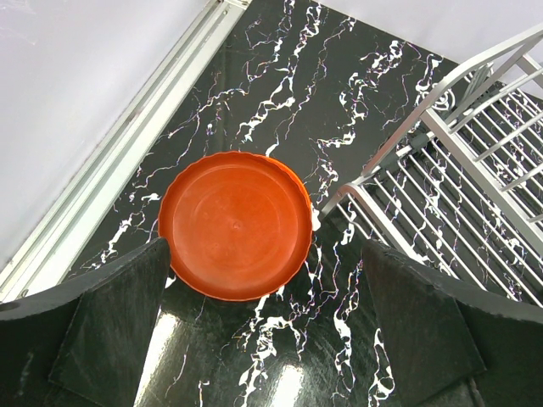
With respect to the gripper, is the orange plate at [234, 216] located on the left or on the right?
left
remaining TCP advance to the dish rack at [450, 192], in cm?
25.5 cm
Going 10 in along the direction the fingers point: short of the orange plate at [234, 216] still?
no
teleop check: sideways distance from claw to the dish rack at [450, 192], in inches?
right by 10.5 in
